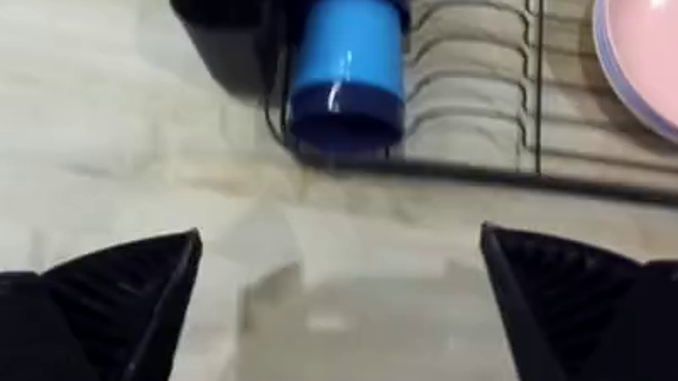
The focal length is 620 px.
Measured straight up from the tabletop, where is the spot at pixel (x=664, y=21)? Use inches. About 1.3 in.
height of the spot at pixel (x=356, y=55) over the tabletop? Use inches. About 3.7 in.
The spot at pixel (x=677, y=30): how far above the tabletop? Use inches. About 1.4 in.
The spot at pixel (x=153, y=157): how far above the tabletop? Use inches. About 0.0 in.
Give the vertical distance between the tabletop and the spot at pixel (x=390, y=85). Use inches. About 3.5 in.
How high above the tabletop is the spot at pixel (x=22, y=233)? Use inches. About 0.0 in.
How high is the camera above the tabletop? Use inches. About 17.2 in.
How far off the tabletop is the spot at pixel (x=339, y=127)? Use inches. About 1.4 in.
